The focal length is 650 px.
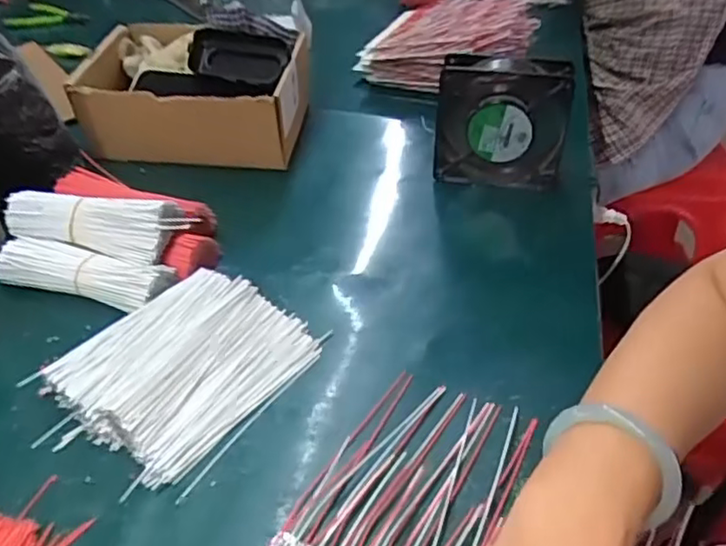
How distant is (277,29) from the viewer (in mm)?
707

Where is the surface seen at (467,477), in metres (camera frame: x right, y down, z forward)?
(0.063, 0.123, 0.391)

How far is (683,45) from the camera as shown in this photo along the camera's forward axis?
38.35 inches

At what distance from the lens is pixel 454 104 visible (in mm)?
606

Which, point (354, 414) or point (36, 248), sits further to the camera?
point (36, 248)

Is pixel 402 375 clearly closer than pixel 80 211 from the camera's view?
Yes

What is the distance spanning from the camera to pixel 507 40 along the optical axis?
0.748 m

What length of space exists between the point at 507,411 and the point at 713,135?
85.3 centimetres

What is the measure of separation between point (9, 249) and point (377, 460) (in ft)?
1.163

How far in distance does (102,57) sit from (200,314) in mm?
380

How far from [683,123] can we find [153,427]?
3.092 ft

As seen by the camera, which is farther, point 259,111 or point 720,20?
point 720,20

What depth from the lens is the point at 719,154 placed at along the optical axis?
109.7 centimetres

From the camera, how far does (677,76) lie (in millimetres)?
981

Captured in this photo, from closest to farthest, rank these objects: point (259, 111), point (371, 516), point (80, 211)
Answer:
point (371, 516)
point (80, 211)
point (259, 111)

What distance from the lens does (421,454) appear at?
0.404 m

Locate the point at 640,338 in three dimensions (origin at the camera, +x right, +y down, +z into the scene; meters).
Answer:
(0.161, 0.038, 0.375)

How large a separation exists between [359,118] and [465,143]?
18.0 centimetres

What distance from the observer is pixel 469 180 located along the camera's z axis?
0.650 meters

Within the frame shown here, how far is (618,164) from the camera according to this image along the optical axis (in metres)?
1.030

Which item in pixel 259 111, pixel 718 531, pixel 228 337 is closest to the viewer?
pixel 228 337

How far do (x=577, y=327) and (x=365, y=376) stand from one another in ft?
0.541

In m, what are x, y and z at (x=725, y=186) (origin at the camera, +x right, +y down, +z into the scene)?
(0.645, -0.154, 1.151)
